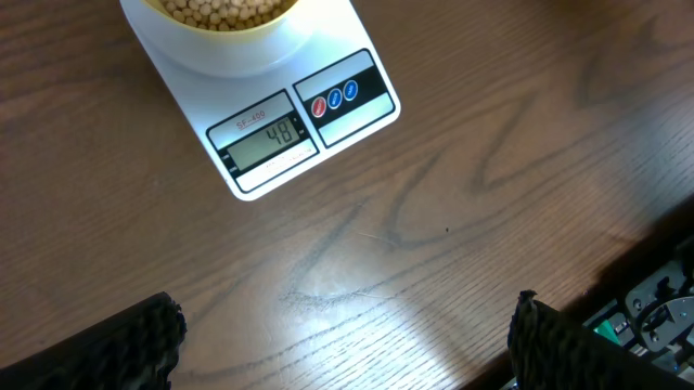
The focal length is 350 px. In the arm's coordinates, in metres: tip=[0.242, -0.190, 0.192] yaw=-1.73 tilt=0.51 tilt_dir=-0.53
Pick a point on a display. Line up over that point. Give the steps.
Display: pixel (278, 135)
Spot straight below the gripper: (299, 239)
Gap right in the picture ≈ -0.019 m
Gap up in the picture ≈ 0.082 m
Picture right, in the arm's axes = (cos(yaw), sin(yaw)) = (cos(-1.73), sin(-1.73)) = (-0.159, -0.987)
Picture up, in the arm's axes = (-sin(yaw), cos(yaw)) = (0.987, -0.159)
Move = gap right × picture right + gap up × picture up = -0.019 × (-0.159, -0.987) + 0.082 × (0.987, -0.159) = (0.084, 0.006) m
Goal = tip + move = (0.242, -0.190) + (0.084, 0.006) = (0.326, -0.184) m
Distance to move = √(0.084² + 0.006²) = 0.084 m
Lined up before the move (within 0.02 m)? 0.084 ≥ 0.02, so no
